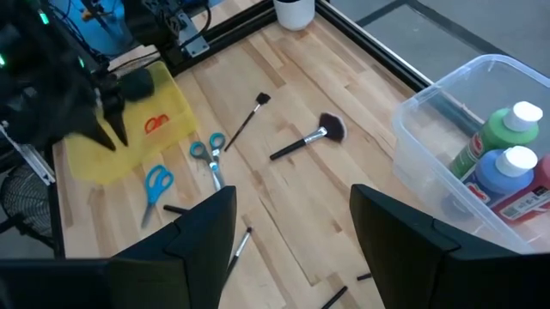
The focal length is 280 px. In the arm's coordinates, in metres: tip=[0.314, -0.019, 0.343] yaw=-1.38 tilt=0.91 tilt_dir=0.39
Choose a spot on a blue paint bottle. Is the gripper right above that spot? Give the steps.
Blue paint bottle: pixel (503, 172)
Spot straight below the gripper: (340, 285)
Offset right in the picture ≈ 0.188 m
Offset up in the picture ≈ 0.092 m
Picture right, in the arm's axes = (cos(yaw), sin(yaw)) = (cos(-1.38), sin(-1.38)) = (0.190, -0.982)
Picture up, in the arm's axes = (-sin(yaw), cos(yaw)) = (0.982, 0.190)
Move = offset right × picture right + offset up × picture up = 0.188 × (0.190, -0.982) + 0.092 × (0.982, 0.190) = (0.126, -0.167) m
Goal = tip + move = (0.314, -0.019) + (0.126, -0.167) = (0.440, -0.186) m
Distance to move = √(0.126² + (-0.167)²) = 0.209 m
Lined up (within 0.02 m)? 0.209 ≥ 0.02, so no
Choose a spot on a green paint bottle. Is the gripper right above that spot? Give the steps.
Green paint bottle: pixel (490, 132)
Spot straight below the gripper: (340, 285)
Offset right in the picture ≈ 0.204 m
Offset up in the picture ≈ 0.153 m
Picture right, in the arm's axes = (cos(yaw), sin(yaw)) = (cos(-1.38), sin(-1.38)) = (0.190, -0.982)
Picture up, in the arm's axes = (-sin(yaw), cos(yaw)) = (0.982, 0.190)
Move = offset right × picture right + offset up × picture up = 0.204 × (0.190, -0.982) + 0.153 × (0.982, 0.190) = (0.189, -0.171) m
Goal = tip + move = (0.314, -0.019) + (0.189, -0.171) = (0.503, -0.190) m
Distance to move = √(0.189² + (-0.171)²) = 0.255 m
Lined up (within 0.02 m)? 0.255 ≥ 0.02, so no
